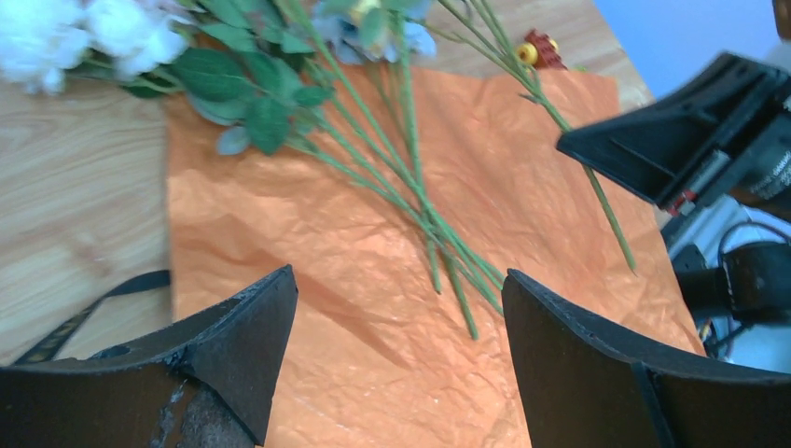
Query: Report the depth value at the black strap. In millimetres, please. Leave out the unit.
Result: 277
Query: Do I correct left or right to get aligned with the black strap?
Result: left
